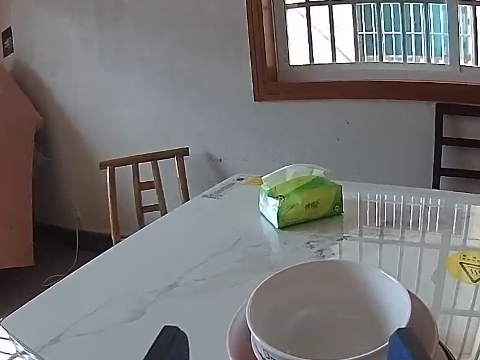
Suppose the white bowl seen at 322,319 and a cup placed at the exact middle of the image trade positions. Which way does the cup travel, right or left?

Right

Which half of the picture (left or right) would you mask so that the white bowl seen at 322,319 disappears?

Right

